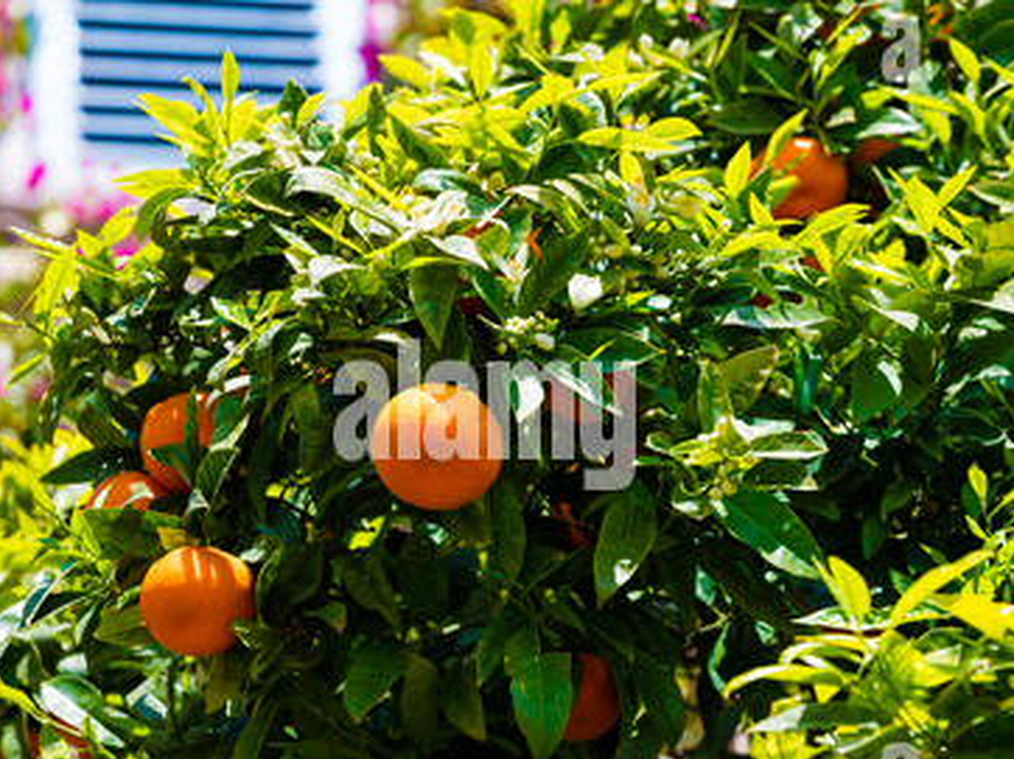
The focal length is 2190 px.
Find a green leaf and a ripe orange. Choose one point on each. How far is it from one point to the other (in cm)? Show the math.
Green leaf: pixel (623, 539), depth ≈ 119.5 cm
Ripe orange: pixel (438, 446), depth ≈ 115.2 cm
Offset in the image plane ≈ 11.2 cm
Depth offset = 119.5 − 115.2 = 4.3 cm
Distance = √(offset in the image plane² + depth offset²) = √(11.2² + 4.3²) = 12.0 cm
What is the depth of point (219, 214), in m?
1.30
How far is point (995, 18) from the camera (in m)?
1.52
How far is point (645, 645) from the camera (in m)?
1.30
